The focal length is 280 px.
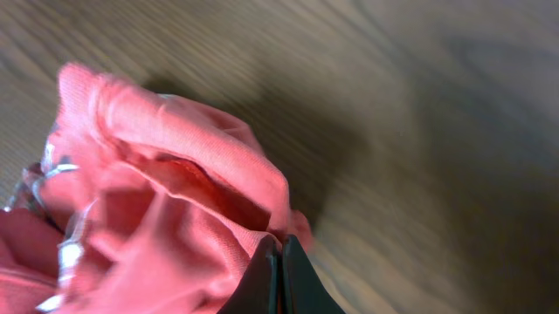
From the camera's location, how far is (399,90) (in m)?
0.249

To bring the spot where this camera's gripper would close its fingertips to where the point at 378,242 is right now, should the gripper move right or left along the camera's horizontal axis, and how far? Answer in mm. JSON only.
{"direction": "right", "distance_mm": 82}

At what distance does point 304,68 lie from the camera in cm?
25.2

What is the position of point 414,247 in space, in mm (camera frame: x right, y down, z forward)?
(110, 74, 226)

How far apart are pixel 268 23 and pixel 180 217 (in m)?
0.193

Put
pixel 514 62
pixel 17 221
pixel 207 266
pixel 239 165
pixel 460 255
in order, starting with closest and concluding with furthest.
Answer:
pixel 239 165 → pixel 207 266 → pixel 17 221 → pixel 460 255 → pixel 514 62

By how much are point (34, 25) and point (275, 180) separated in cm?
29.2

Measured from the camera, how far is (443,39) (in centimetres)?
25.7

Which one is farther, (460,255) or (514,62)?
(514,62)

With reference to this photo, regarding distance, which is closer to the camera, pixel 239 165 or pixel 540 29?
pixel 239 165

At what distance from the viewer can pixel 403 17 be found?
261mm

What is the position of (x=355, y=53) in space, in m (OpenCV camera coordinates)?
(0.071, -0.092, 0.255)

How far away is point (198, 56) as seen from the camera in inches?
10.01

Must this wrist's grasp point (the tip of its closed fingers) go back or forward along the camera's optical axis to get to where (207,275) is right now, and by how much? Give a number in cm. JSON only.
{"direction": "forward", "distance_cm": 5.5}

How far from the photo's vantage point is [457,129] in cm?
24.3

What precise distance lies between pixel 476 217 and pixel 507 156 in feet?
0.198

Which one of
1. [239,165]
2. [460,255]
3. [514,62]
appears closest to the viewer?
[239,165]

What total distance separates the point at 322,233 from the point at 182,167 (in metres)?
0.130

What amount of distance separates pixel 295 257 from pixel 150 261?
0.108 metres

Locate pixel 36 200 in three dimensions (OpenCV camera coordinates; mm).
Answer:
(-161, 30, 188)

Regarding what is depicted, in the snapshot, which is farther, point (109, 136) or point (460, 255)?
point (460, 255)

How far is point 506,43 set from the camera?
0.843 feet

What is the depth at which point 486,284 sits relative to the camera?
8.70 inches

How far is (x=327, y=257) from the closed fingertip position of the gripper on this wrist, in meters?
0.143

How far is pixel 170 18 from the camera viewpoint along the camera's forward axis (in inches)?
10.26

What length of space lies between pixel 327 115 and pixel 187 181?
14.3 cm

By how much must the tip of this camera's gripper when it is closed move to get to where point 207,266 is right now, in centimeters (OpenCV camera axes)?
(-3.7, 2.4, 5.5)
